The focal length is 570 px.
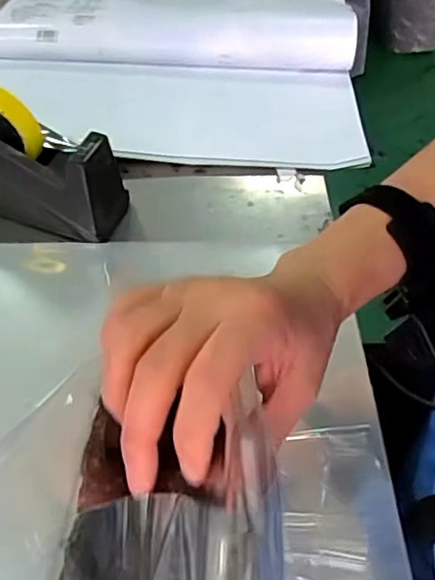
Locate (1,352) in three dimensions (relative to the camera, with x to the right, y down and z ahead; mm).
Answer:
(-187, 53, 502)

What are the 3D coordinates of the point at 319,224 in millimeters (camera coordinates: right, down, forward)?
(102, -66, 576)

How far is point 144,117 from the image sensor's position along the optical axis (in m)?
0.63

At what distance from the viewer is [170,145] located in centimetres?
61.0

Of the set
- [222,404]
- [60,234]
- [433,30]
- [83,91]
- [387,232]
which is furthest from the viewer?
[433,30]

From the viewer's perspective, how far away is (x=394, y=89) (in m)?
1.65

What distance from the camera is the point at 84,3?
2.419 ft

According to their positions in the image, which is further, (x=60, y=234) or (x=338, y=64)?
(x=338, y=64)

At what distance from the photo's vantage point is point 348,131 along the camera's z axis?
629 mm

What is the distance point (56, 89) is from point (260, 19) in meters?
0.28

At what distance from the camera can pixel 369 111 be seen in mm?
1594

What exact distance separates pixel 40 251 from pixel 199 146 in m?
0.20

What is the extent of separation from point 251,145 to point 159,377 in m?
0.43

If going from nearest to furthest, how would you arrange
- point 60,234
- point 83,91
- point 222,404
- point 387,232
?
point 222,404
point 387,232
point 60,234
point 83,91

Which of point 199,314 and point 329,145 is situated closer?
point 199,314

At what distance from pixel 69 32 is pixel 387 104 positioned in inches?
45.61

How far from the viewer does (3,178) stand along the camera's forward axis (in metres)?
0.53

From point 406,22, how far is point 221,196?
1396mm

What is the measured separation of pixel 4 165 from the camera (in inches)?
20.40

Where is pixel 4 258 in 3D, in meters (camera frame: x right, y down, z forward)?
(-0.199, -0.030, 0.532)

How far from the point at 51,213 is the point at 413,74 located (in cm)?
148.1

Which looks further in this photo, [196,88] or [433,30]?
[433,30]

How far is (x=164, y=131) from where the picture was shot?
0.62 metres
